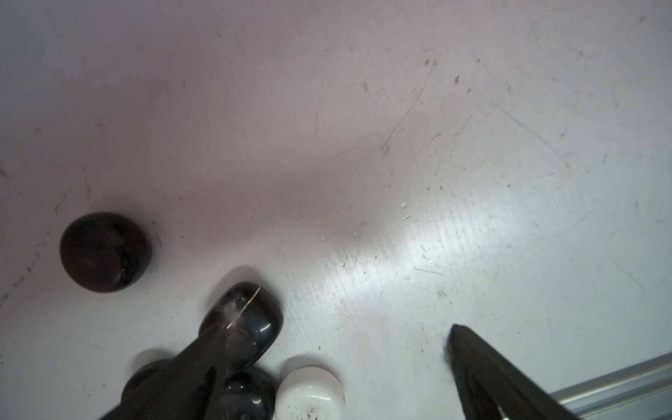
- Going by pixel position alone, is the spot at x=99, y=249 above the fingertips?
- Yes.
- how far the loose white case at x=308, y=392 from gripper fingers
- 90 mm, roughly.
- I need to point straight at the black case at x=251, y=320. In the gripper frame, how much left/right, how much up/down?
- Move the gripper 54 mm to the left and 37 mm down.
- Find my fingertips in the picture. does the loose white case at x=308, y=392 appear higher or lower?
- In the picture, the loose white case at x=308, y=392 appears lower than the fingertips.
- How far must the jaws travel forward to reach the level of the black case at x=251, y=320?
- About 39 mm along the axis.
